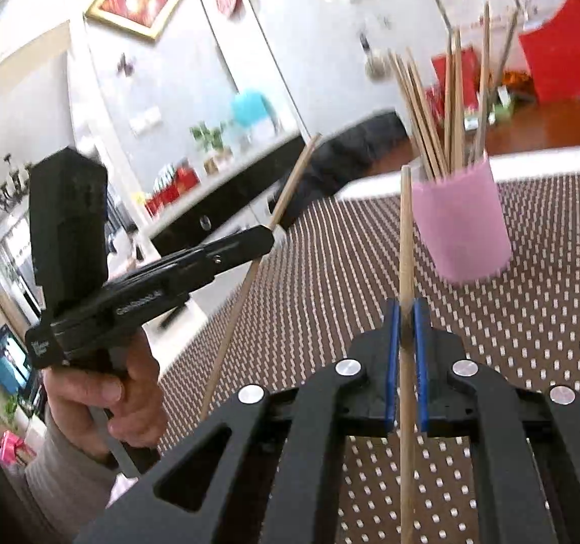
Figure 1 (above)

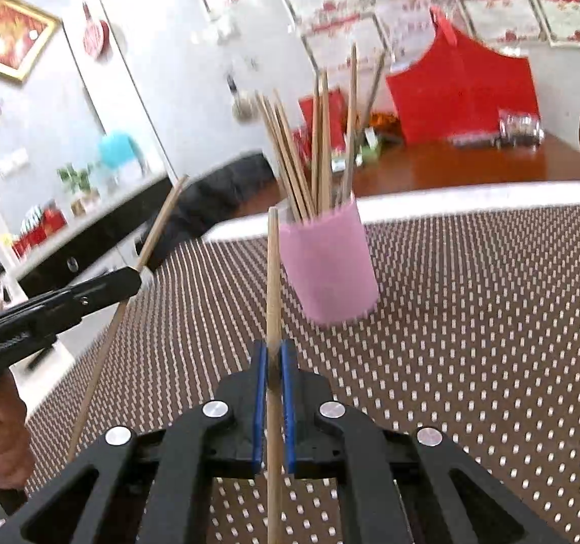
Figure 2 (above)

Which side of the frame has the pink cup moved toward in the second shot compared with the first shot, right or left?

left

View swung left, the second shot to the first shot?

yes

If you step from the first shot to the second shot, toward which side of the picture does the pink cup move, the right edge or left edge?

left edge

